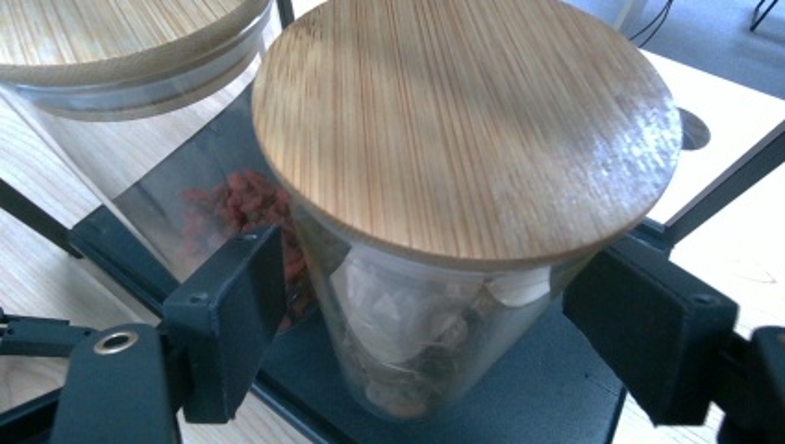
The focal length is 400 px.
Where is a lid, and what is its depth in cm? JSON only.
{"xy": [467, 124], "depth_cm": 6.0}
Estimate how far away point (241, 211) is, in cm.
12.1
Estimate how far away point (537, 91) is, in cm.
6.5
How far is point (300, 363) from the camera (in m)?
0.19
